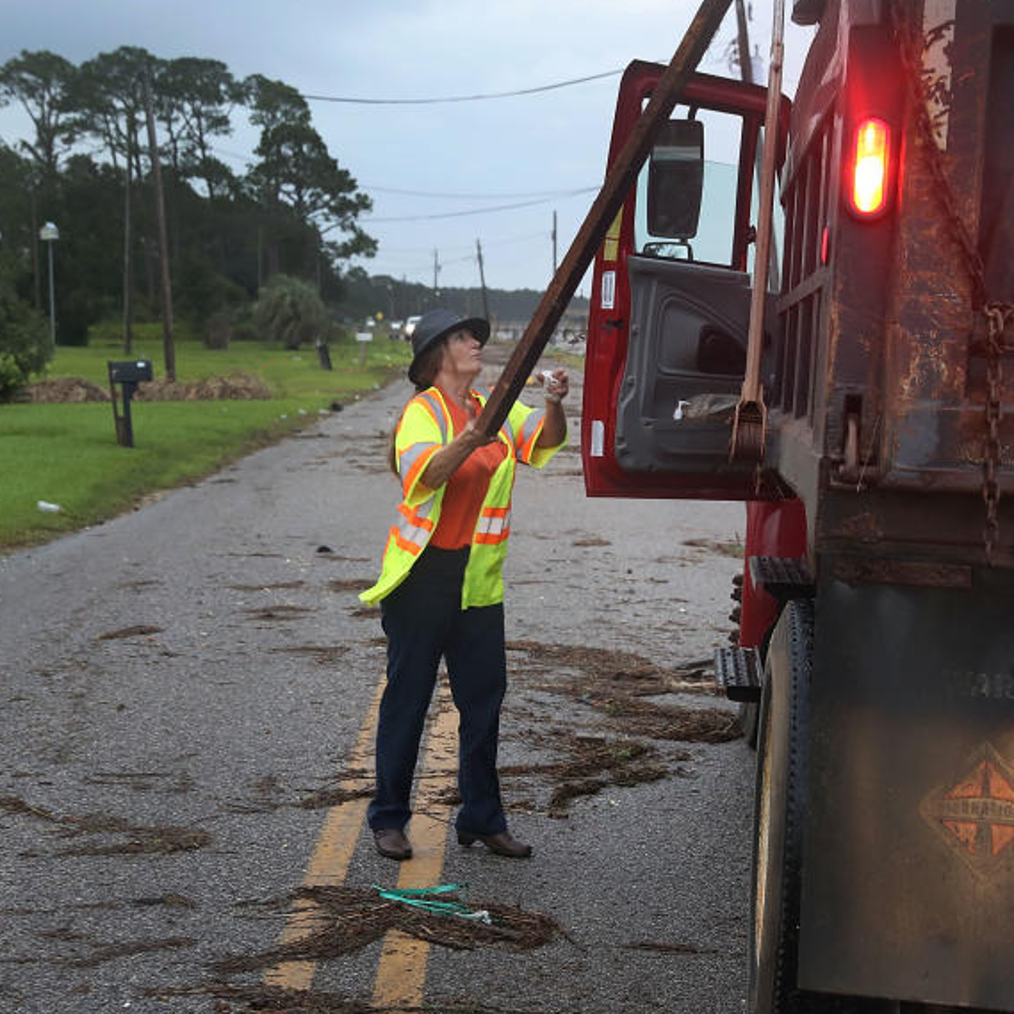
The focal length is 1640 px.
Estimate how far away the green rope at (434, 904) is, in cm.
493.0
